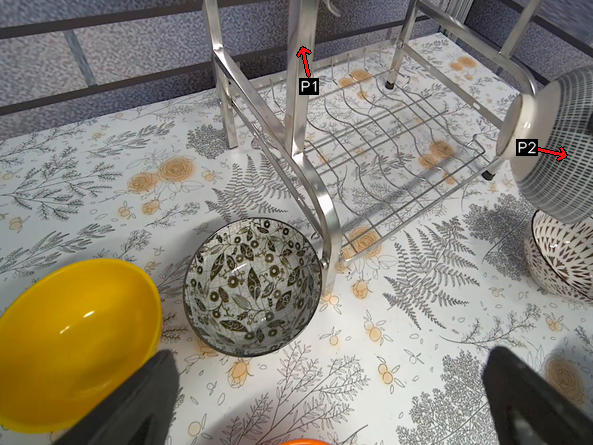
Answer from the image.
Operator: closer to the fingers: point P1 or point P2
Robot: point P1
